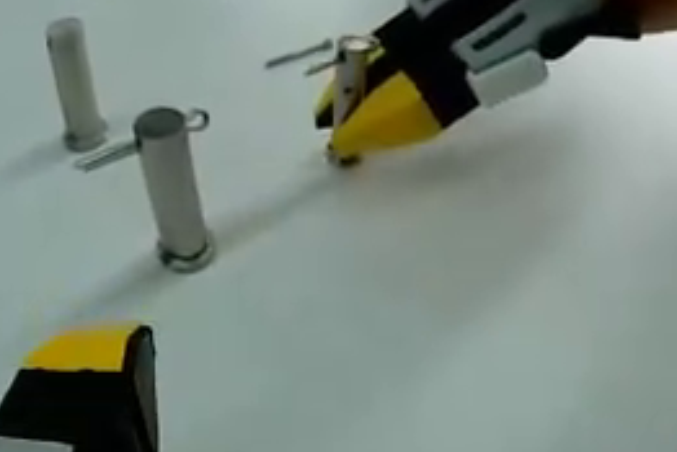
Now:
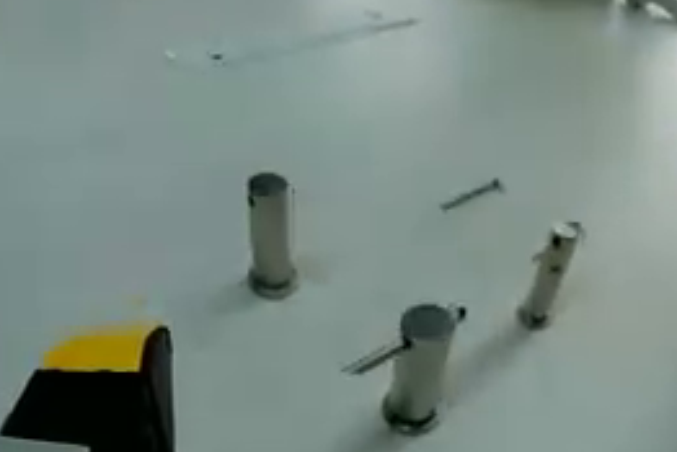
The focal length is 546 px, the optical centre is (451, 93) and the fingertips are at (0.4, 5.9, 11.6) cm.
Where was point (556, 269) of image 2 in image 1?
[350, 91]
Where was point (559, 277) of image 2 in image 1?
[356, 100]
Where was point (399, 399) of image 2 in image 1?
[162, 229]
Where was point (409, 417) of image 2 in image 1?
[178, 250]
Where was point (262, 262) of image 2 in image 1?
[74, 120]
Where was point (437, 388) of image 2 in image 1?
[192, 208]
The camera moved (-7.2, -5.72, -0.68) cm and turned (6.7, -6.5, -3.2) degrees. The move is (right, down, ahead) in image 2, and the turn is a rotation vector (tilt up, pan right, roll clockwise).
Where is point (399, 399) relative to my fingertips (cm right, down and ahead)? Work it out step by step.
In image 1: (162, 229)
Lens distortion: too large to triangulate
Depth by eye ~ 19.6 cm
Right of the camera ~ -2.1 cm
Down from the camera ~ 12.4 cm
Offset = (right, down, depth) - fingertips = (-2.1, 12.4, 19.6) - (0.4, 5.9, 11.6) = (-2.5, 6.5, 8.0) cm
If I closed now, would that point be between the fingertips? no
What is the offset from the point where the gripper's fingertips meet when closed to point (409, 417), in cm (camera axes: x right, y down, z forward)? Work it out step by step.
In image 1: (178, 250)
Lens distortion: too large to triangulate
Depth by eye ~ 20.1 cm
Right of the camera ~ -1.8 cm
Down from the camera ~ 13.7 cm
Offset = (right, down, depth) - fingertips = (-1.8, 13.7, 20.1) - (0.4, 5.9, 11.6) = (-2.2, 7.8, 8.5) cm
If I closed now, would that point be between the fingertips? no
